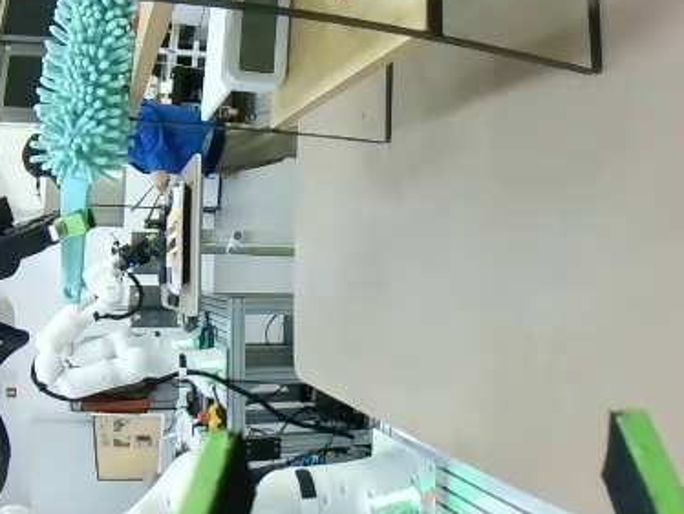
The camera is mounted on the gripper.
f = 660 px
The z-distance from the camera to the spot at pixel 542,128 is 557 millimeters.
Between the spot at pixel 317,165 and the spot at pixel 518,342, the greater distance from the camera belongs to the spot at pixel 317,165.
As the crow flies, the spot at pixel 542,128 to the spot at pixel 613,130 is 93 millimeters.
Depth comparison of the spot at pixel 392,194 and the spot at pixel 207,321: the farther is the spot at pixel 207,321.
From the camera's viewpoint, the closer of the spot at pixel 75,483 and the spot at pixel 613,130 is the spot at pixel 613,130.
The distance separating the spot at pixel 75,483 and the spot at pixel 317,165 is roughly 4892 millimeters.
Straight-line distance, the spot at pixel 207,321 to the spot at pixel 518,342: 2294 millimeters.
